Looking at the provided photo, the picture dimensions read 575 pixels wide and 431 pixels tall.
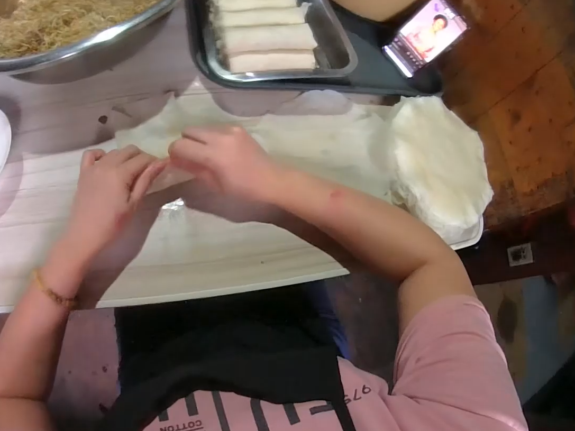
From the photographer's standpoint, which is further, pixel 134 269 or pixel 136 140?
pixel 136 140

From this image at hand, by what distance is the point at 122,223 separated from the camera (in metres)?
0.305

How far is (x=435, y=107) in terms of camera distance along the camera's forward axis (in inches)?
19.06

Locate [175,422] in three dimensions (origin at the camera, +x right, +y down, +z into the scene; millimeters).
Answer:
(-78, 158, 200)

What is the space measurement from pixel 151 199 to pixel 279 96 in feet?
0.771

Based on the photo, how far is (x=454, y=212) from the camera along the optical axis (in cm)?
43.5

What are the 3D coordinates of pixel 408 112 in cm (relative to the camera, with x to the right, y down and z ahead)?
(19.0, -15.3, 45.4)

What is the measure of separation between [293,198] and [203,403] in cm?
22.7

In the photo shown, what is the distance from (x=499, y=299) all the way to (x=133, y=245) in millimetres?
1841

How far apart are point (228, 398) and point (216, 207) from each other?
0.748 ft

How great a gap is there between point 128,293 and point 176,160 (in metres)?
0.163

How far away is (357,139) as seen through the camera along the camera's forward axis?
0.469m

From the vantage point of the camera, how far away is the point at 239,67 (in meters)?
0.371

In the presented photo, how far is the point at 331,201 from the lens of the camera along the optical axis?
356 millimetres

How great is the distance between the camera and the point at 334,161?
44.6 centimetres

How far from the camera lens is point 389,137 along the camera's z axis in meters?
0.446

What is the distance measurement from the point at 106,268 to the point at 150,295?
6.1 cm

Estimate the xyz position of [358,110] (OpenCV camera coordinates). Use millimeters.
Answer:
(116, -162, 485)

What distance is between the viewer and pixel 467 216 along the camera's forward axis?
17.34 inches
